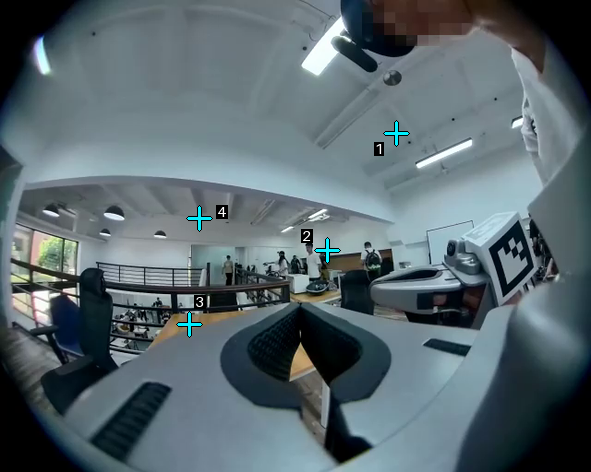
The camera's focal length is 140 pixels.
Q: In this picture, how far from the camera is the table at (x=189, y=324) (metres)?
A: roughly 0.79 metres
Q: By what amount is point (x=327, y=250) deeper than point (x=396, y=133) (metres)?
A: roughly 3.67 metres
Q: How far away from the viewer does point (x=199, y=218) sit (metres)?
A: roughly 5.29 metres
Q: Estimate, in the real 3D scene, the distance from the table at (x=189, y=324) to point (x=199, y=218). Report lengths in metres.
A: roughly 5.80 metres
